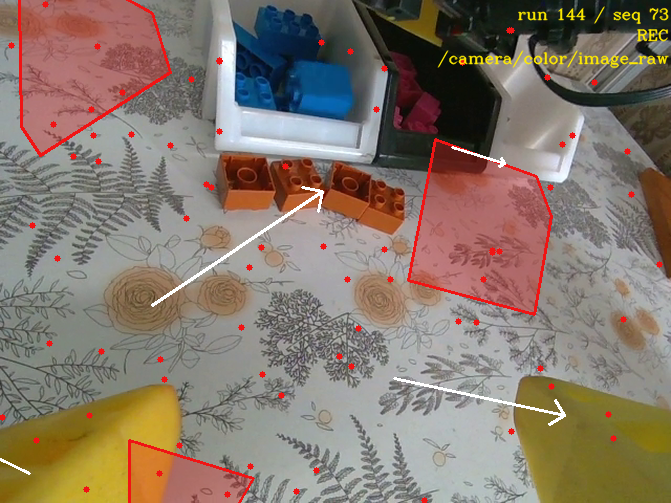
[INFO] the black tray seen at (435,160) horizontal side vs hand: right
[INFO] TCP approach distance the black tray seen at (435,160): 28 centimeters
